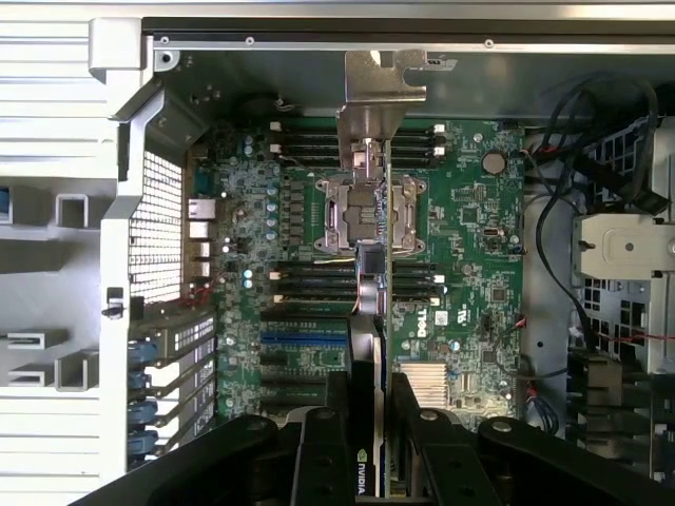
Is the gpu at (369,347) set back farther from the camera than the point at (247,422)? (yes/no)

Yes.

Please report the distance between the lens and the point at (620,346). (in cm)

Roughly 33.6 cm from the viewpoint.

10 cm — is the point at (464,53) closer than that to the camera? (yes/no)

No.

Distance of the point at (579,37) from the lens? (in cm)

Roughly 23.9 cm.

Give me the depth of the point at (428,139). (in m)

Somewhere near 0.381 m.

